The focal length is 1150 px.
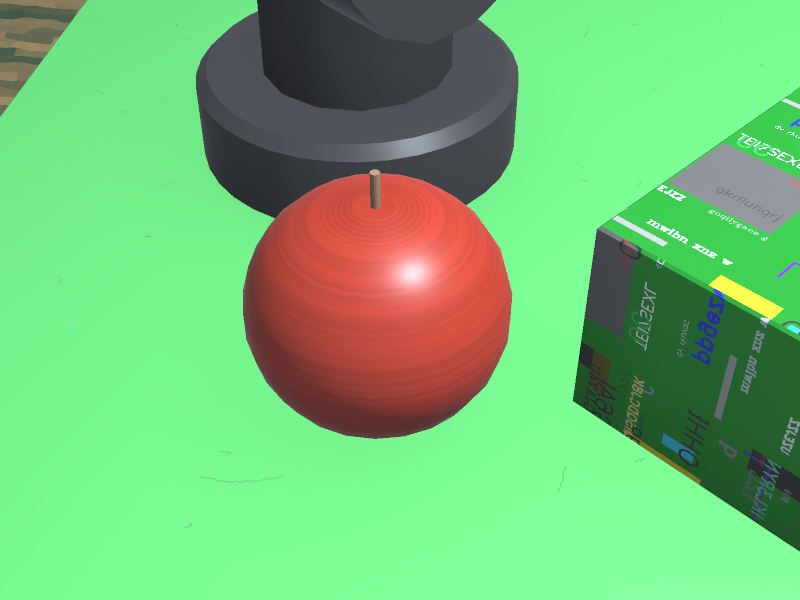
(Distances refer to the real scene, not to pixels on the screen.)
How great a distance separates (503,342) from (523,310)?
2.28 inches

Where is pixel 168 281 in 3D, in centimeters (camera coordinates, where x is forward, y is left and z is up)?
(36.3, 7.3, 0.6)

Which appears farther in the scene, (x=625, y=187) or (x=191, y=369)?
(x=625, y=187)

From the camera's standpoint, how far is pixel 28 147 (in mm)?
419

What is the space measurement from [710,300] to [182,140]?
0.23 meters

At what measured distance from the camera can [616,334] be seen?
29.5 centimetres

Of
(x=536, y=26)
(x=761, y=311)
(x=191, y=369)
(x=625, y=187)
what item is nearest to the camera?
(x=761, y=311)

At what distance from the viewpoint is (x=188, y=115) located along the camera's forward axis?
0.43 meters

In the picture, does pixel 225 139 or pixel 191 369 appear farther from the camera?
pixel 225 139

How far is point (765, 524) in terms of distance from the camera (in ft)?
0.95

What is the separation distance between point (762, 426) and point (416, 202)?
99 millimetres

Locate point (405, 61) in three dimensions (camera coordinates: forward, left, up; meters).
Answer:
(0.365, -0.002, 0.075)

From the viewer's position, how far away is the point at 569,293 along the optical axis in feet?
1.17

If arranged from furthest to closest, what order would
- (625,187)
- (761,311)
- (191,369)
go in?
(625,187) → (191,369) → (761,311)

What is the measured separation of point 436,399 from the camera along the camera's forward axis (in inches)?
11.14

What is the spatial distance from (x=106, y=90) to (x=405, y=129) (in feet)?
0.48

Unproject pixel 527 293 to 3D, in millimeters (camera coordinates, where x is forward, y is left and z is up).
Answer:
(358, -40, 2)

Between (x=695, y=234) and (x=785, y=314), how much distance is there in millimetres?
32

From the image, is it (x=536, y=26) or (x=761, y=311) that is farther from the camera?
(x=536, y=26)

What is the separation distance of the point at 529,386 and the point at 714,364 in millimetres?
66

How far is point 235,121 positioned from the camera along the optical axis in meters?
0.37

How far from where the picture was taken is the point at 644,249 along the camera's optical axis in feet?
0.90

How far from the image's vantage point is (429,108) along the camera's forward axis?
37.3 centimetres
